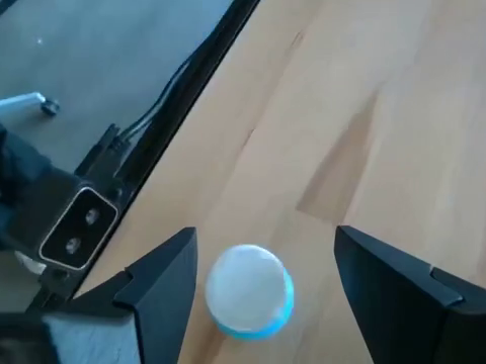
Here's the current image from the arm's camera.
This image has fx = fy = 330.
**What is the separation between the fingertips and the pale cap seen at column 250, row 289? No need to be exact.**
2 cm

